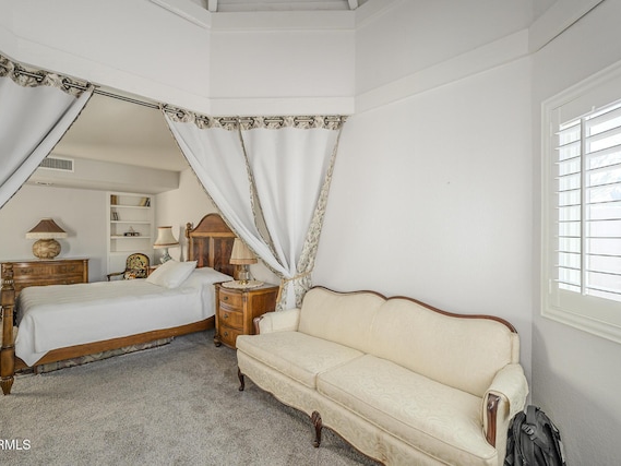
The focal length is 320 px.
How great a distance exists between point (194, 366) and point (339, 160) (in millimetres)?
2425

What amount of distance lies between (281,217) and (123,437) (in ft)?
6.41

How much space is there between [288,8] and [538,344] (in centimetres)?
313

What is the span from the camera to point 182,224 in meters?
5.48

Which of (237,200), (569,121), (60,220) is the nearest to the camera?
(569,121)

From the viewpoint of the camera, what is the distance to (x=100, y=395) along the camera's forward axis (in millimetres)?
2515

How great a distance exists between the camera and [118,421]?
2168mm

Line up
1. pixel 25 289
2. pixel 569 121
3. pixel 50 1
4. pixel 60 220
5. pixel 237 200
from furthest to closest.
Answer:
pixel 60 220
pixel 25 289
pixel 237 200
pixel 50 1
pixel 569 121

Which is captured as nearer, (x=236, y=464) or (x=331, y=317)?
(x=236, y=464)

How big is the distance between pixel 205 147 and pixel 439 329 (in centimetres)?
229

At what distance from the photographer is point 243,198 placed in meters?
2.87

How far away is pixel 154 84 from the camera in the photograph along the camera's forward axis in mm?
2389

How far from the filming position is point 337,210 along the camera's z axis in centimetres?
301

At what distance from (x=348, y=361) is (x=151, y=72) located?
8.36ft

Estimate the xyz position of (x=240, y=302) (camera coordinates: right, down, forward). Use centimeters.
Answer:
(-72, 72, 328)

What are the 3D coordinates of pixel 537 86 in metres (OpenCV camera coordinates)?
(1.28, -0.82, 1.84)

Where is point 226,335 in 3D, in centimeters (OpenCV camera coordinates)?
(-92, 112, 347)

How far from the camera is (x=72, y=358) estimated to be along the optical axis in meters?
3.01

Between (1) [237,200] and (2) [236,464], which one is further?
(1) [237,200]

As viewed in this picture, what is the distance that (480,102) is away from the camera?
2108 millimetres

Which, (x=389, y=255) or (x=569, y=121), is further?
(x=389, y=255)

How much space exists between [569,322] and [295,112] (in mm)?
2348

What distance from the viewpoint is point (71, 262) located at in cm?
520
